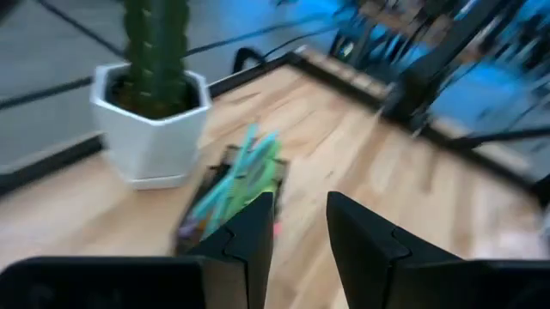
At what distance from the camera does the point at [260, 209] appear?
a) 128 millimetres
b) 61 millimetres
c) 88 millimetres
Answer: c) 88 millimetres
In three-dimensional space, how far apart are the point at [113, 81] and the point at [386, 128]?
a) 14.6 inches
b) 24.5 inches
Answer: b) 24.5 inches
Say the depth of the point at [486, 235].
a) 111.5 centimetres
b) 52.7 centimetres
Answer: b) 52.7 centimetres
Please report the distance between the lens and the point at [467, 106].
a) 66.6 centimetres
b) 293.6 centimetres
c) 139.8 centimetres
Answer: b) 293.6 centimetres
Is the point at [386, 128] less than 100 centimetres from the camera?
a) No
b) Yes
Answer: b) Yes
